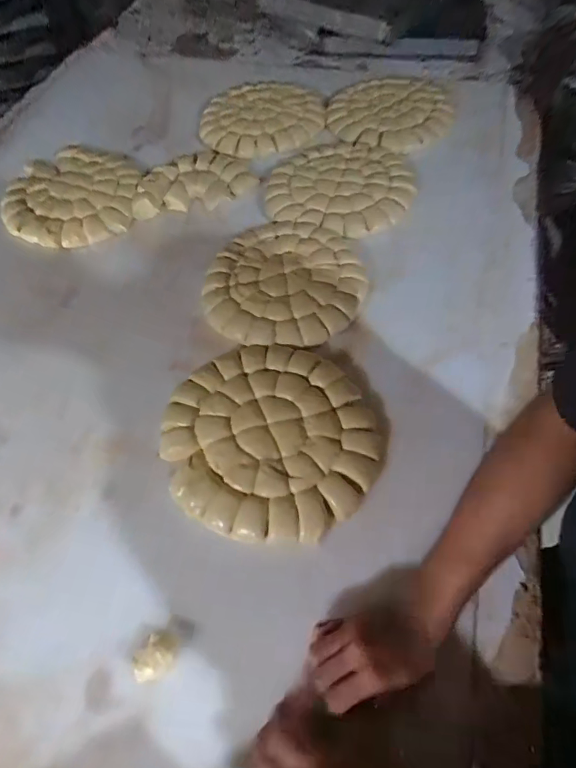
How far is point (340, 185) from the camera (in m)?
0.893
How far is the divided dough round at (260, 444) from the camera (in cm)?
61.7
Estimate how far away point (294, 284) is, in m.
0.758
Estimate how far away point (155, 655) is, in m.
0.479
